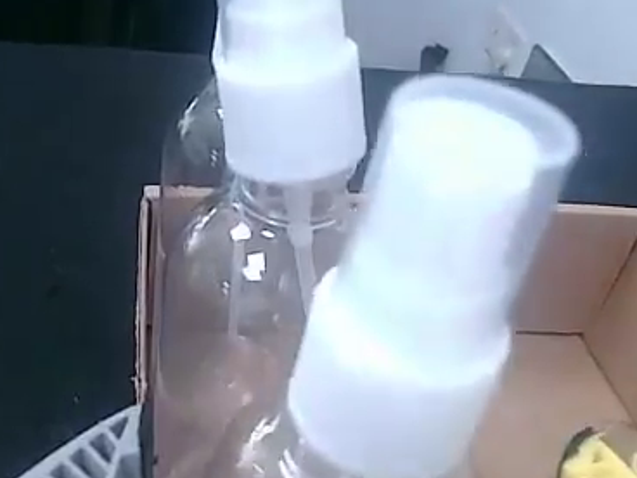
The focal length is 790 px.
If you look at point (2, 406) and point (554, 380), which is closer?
point (2, 406)

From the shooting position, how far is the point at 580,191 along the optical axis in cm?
38.7

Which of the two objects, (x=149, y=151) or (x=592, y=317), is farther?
(x=149, y=151)

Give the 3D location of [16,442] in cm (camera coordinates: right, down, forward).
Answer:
(-8.3, 5.6, 20.8)

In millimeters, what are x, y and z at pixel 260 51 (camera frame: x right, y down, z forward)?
(-10, -31, 130)

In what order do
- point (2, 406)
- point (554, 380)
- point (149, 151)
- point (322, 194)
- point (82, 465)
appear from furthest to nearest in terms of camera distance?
point (149, 151), point (554, 380), point (2, 406), point (322, 194), point (82, 465)

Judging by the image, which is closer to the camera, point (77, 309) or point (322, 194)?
point (322, 194)

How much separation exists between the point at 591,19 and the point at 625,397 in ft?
3.827

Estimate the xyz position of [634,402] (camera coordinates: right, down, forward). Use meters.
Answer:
(0.099, 0.052, 0.260)

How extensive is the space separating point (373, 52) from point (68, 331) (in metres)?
1.728

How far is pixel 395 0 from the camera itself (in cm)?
182.4

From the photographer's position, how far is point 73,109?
13.86 inches

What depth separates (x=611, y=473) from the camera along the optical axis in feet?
0.395

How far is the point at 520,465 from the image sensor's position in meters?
0.240

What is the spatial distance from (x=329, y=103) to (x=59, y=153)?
217 mm

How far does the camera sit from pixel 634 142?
0.439 metres

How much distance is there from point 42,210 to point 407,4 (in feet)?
5.346

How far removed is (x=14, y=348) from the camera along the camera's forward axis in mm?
234

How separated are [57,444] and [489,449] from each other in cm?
12.8

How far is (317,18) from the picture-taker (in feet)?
0.426

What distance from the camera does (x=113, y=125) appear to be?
35.0 cm

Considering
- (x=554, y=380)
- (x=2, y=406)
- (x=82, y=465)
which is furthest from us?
(x=554, y=380)
